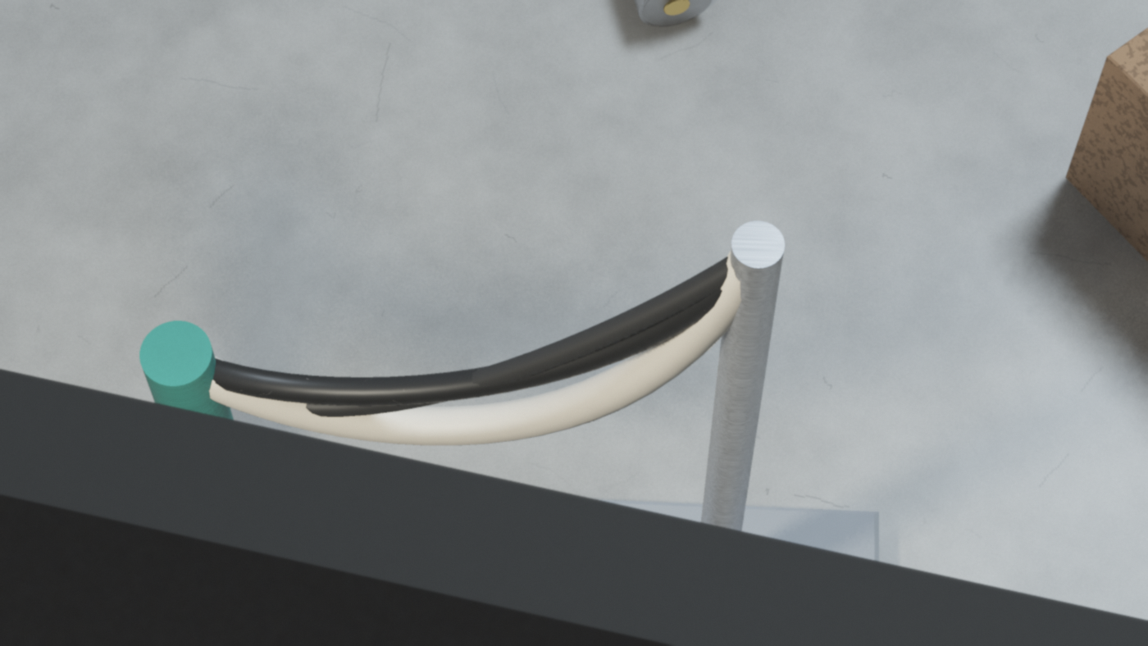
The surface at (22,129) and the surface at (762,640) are 775 millimeters apart.
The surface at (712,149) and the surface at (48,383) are 713 millimeters apart.
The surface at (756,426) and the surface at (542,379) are 76 millimeters apart.
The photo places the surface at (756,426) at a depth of 848 millimeters.
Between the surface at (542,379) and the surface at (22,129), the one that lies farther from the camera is the surface at (22,129).
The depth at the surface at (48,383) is 406 millimeters.
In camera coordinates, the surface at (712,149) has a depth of 1100 millimeters.
